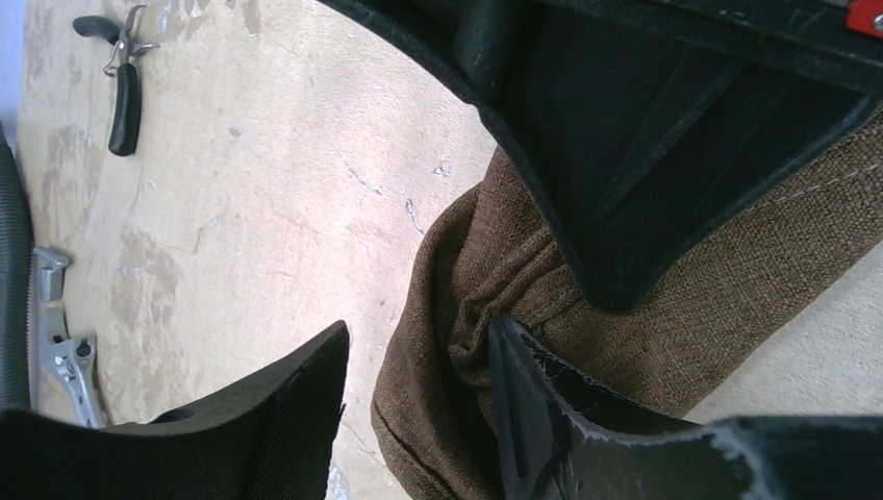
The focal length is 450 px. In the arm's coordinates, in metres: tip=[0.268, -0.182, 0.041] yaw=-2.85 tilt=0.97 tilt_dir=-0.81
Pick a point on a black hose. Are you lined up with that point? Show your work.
Black hose: pixel (17, 231)
Spot straight below the gripper: (429, 328)
Offset right in the image ≈ -0.441 m
Offset up in the image ≈ 0.043 m
Image right, in the arm's axes = (cos(yaw), sin(yaw)) = (cos(-2.85), sin(-2.85)) = (-0.958, -0.287)
Image up, in the arm's axes = (-sin(yaw), cos(yaw)) = (0.287, -0.958)
Move = offset right * image right + offset up * image up = -0.441 * (-0.958, -0.287) + 0.043 * (0.287, -0.958) = (0.435, 0.085) m
Target = tip + move = (0.268, -0.182) + (0.435, 0.085) = (0.703, -0.097) m
Distance to move = sqrt(0.435^2 + 0.085^2) = 0.443 m
Lined up (within 0.02 m)? 0.443 >= 0.02, so no
